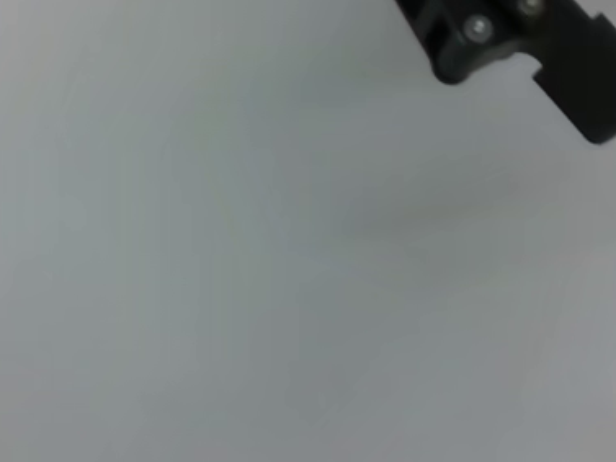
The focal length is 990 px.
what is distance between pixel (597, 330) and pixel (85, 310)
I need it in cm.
Roughly 12.4cm.

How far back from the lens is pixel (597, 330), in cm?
Roughly 23.7cm.

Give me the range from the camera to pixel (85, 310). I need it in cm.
Roughly 24.6cm.

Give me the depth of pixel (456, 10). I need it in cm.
Roughly 14.8cm.

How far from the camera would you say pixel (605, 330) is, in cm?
Roughly 23.6cm.

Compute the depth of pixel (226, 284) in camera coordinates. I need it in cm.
Roughly 24.6cm.

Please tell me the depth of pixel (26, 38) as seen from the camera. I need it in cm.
Roughly 27.5cm.

